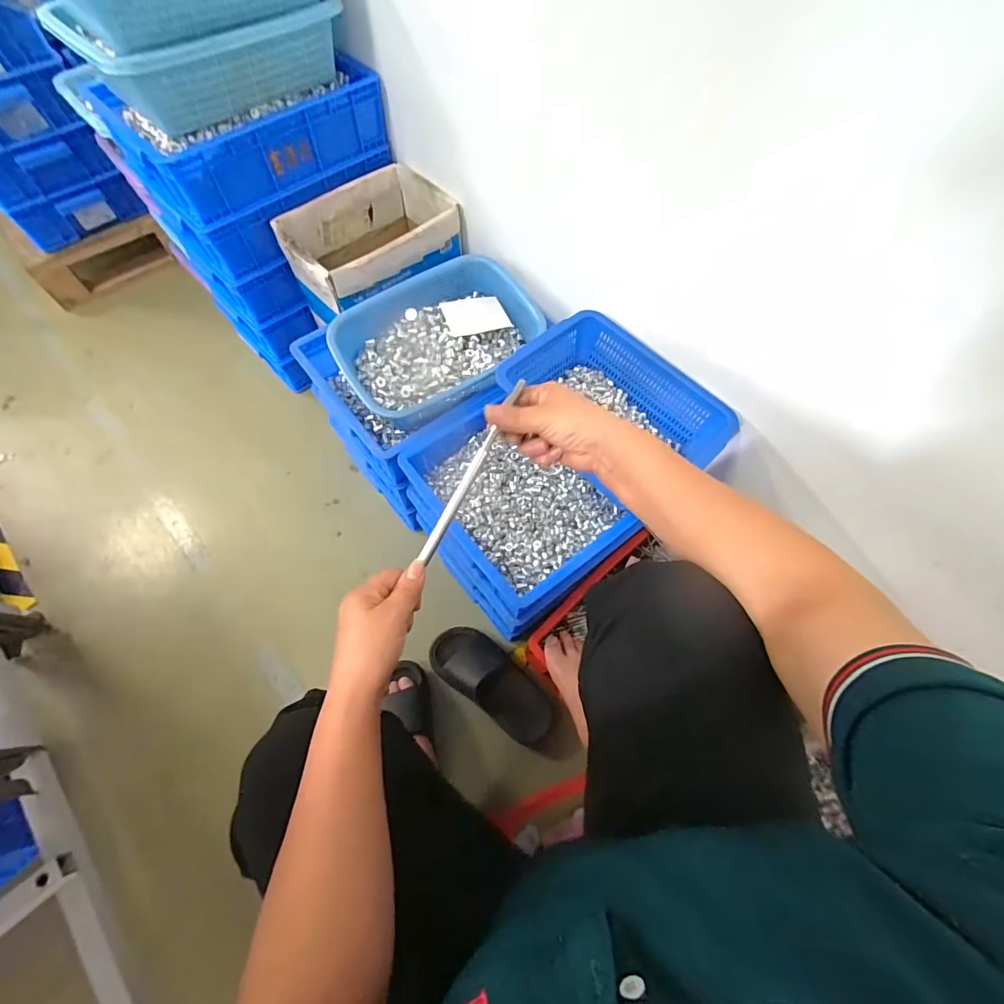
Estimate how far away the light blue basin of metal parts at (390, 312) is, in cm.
78.2
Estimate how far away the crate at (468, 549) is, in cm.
72.0
